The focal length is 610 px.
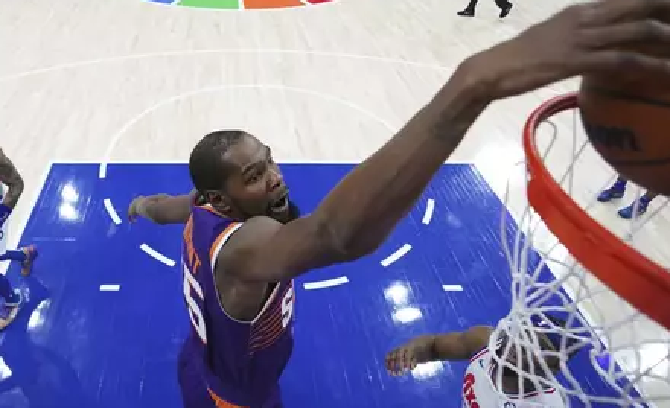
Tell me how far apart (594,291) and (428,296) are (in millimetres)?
2467

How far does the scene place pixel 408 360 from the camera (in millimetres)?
2606

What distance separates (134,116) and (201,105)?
2.31 feet

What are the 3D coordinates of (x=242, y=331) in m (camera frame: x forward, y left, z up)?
(1.95, 0.30, -0.41)

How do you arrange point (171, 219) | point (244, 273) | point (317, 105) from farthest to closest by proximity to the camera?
point (317, 105), point (171, 219), point (244, 273)

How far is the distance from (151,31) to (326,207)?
7.84m

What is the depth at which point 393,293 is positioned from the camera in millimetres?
4243

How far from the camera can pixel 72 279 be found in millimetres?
4092

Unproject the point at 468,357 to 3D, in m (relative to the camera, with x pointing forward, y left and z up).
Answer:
(2.64, -0.55, -0.64)

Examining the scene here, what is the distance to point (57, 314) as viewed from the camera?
3.84 m

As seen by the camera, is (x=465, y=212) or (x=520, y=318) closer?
(x=520, y=318)

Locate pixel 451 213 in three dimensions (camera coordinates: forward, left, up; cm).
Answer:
(502, -92, -8)

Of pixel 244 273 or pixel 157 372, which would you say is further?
pixel 157 372

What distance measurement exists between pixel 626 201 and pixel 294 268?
4559 mm

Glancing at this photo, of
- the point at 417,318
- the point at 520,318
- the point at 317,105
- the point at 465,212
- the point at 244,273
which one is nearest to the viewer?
the point at 244,273

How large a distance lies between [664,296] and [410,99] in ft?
18.8

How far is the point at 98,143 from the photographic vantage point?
5.61 m

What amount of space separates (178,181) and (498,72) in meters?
4.42

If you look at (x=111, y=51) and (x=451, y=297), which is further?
(x=111, y=51)

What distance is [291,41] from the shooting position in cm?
799

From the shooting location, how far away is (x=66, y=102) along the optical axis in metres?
6.26

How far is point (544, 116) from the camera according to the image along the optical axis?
1.70 meters

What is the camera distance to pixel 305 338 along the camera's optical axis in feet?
12.6
